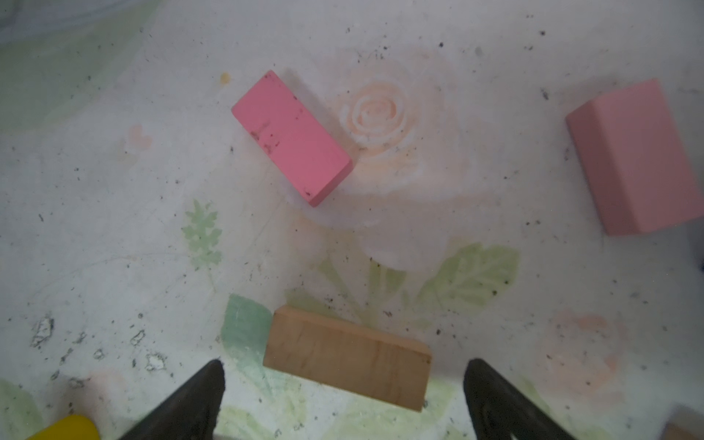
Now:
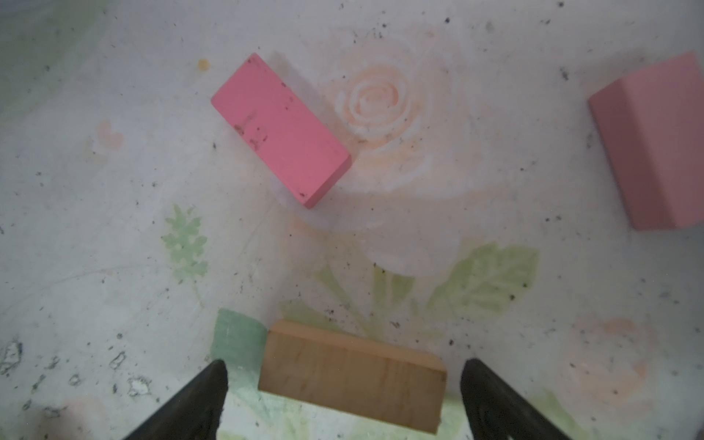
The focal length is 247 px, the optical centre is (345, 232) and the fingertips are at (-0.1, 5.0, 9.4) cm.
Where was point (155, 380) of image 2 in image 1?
[170, 356]
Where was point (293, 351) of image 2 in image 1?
[295, 332]
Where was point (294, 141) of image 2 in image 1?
[302, 147]
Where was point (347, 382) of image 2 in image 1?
[342, 361]
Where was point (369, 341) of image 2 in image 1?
[363, 328]
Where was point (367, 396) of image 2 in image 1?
[360, 374]
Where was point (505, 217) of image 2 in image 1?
[489, 220]
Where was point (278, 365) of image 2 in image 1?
[281, 344]
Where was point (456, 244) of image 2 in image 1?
[444, 243]
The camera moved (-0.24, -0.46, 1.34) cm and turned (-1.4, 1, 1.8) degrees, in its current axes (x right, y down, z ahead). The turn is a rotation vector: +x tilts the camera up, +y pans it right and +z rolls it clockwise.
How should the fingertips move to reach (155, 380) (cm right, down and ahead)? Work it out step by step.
In image 1: (170, 356)
Lens distortion: small
Without the rotation = (170, 356) rotated by (1.4, -1, -1.8) degrees = (170, 355)
Parallax in y = 355 - 380 = -25 px
Pixels from centre = 355 - 232 = 123 px
Depth = (focal length * move down - pixels from centre * move ahead) / parallax = (247 * (-0.46) - 123 * 1.34) / (-25) = (-113.62 - 164.82) / (-25) = -278.44 / (-25) = 11.1 cm
Right of the camera ≈ -8.5 cm
Down from the camera ≈ 6.1 cm
Offset = (right, down, depth) - fingertips = (-8.5, 6.1, 11.1) - (-0.1, 5.0, 9.4) = (-8.4, 1.1, 1.7) cm
Between the fingers? no
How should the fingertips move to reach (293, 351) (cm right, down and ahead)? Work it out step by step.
In image 1: (295, 332)
Lens distortion: small
Without the rotation = (295, 332) rotated by (1.4, -1, -1.8) degrees = (294, 327)
Parallax in y = 327 - 351 = -24 px
Pixels from centre = 327 - 232 = 95 px
Depth = (focal length * move down - pixels from centre * move ahead) / parallax = (247 * (-0.46) - 95 * 1.34) / (-24) = (-113.62 - 127.3) / (-24) = -240.92 / (-24) = 10.0 cm
Right of the camera ≈ -2.1 cm
Down from the camera ≈ 4.5 cm
Offset = (right, down, depth) - fingertips = (-2.1, 4.5, 10.0) - (-0.1, 5.0, 9.4) = (-2.0, -0.5, 0.6) cm
Between the fingers? maybe
